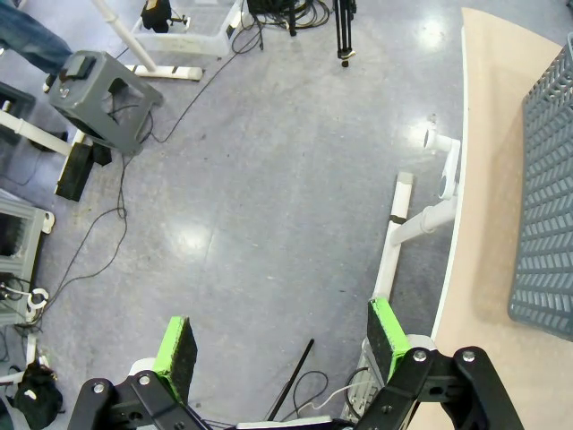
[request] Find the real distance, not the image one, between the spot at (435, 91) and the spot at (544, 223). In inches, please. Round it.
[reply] Close to 47 inches.
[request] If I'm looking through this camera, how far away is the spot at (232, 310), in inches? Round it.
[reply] Estimated at 47 inches.
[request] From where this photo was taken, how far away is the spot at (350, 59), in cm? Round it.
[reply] Looks like 130 centimeters.
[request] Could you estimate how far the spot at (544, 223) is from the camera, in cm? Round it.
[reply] Roughly 24 centimeters from the viewpoint.
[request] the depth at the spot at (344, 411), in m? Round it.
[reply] Estimated at 1.00 meters.
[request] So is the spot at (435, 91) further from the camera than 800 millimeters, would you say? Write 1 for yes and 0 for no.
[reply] 1
